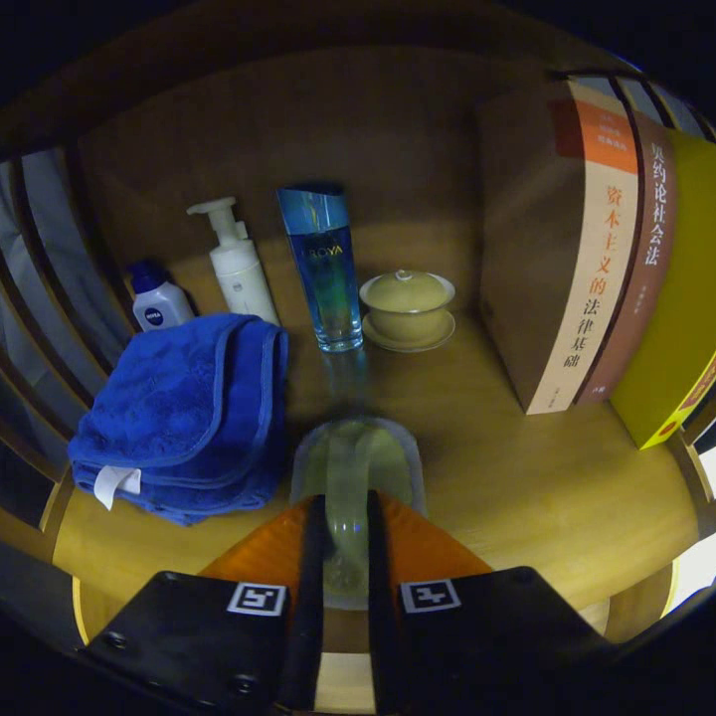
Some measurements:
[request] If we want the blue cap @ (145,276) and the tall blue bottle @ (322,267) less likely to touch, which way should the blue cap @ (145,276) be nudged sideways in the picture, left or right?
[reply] left
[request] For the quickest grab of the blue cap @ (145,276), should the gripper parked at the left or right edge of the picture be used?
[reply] left
